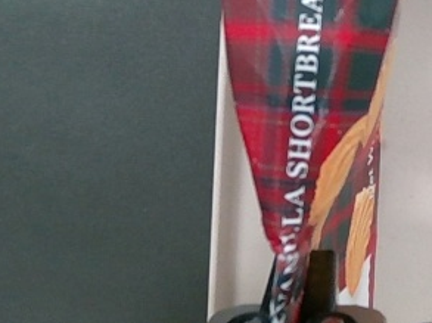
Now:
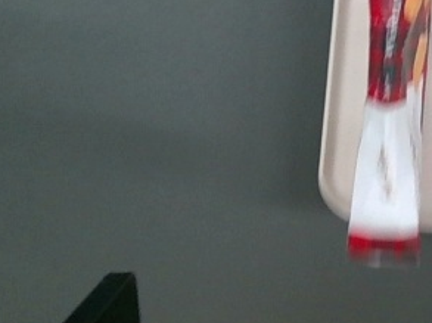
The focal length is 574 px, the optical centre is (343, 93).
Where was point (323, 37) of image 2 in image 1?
[208, 153]
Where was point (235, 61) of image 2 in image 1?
[65, 192]
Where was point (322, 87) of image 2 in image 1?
[209, 232]
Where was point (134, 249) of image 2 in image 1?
out of view
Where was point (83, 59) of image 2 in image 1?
out of view
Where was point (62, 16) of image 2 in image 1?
out of view
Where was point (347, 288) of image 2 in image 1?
out of view
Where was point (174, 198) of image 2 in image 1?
out of view
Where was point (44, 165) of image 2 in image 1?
out of view
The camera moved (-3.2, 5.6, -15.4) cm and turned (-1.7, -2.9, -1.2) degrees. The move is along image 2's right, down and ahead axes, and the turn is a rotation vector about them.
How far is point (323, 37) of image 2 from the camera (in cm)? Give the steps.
In image 1: (208, 153)
Lens distortion: small
With the camera's turn undone = (208, 153) rotated by (1.7, 2.9, 1.2) degrees = (238, 133)
Parallax in y = 133 − 37 = 96 px
Pixels from centre = 133 − 93 = 40 px
Depth = (focal length × move down − pixels from centre × move ahead) / parallax = (574 × 5.6 − 40 × (-15.4)) / 96 = (3214.4 − (-616)) / 96 = 3830.4 / 96 = 39.9 cm
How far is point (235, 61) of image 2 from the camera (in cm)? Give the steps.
In image 1: (65, 192)
Lens distortion: small
With the camera's turn undone = (65, 192) rotated by (1.7, 2.9, 1.2) degrees = (99, 167)
Parallax in x = 99 − 235 = -136 px
Pixels from centre = 99 − 343 = -244 px
Depth = (focal length × move right − pixels from centre × move ahead) / parallax = (574 × (-3.2) − (-244) × (-15.4)) / (-136) = (-1836.8 − 3757.6) / (-136) = -5594.4 / (-136) = 41.1 cm
